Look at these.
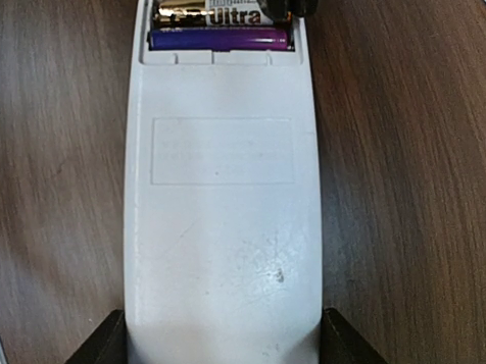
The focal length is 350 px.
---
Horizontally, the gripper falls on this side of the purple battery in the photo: right
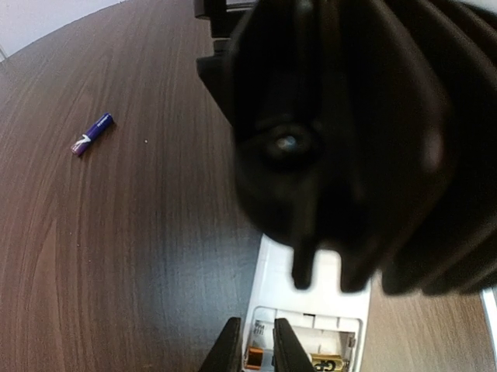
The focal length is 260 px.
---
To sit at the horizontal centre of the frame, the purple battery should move right.
